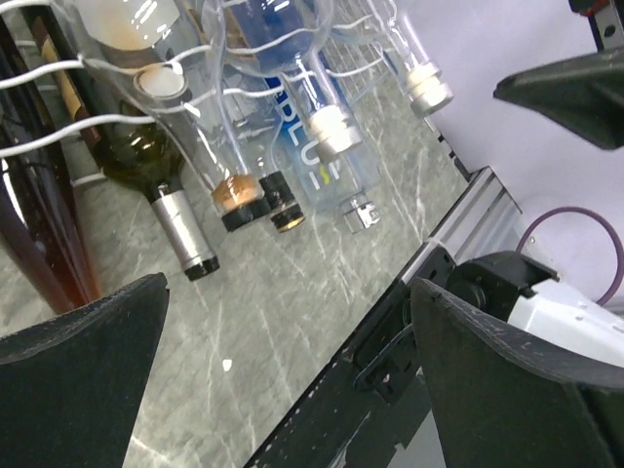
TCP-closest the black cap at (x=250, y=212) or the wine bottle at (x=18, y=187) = the black cap
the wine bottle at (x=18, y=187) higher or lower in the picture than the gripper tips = higher
